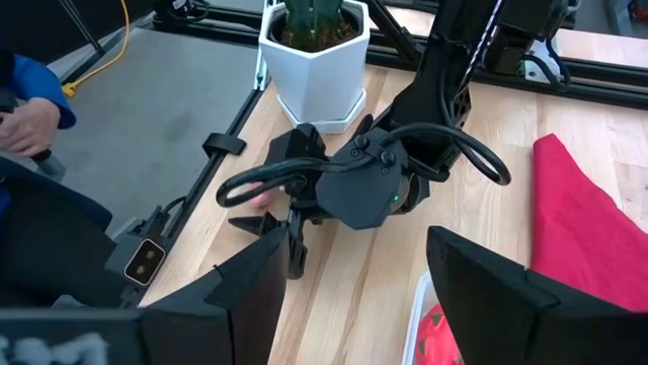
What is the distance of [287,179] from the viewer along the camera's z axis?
0.949 ft

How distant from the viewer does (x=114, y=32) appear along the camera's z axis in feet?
6.726

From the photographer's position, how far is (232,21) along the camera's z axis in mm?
625

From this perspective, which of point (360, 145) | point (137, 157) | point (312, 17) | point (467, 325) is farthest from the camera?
point (137, 157)

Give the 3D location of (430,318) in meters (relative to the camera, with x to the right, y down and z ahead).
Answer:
(0.097, 0.124, 0.300)

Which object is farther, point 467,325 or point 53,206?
point 53,206

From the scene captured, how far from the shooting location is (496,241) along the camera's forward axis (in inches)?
14.94

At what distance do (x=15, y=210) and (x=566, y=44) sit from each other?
1.100 m

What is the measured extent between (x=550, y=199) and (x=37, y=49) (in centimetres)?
239.5

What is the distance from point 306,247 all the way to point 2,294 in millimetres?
645

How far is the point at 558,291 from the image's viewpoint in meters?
0.063

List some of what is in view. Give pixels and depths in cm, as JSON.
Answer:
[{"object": "strawberry", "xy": [436, 343], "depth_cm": 28.3}]

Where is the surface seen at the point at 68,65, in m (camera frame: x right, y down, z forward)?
(-1.485, -0.687, 1.869)

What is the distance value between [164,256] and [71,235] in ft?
1.503

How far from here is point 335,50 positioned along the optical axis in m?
0.359

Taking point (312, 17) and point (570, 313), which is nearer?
point (570, 313)

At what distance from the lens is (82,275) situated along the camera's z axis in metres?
0.652

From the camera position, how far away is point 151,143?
5.068ft
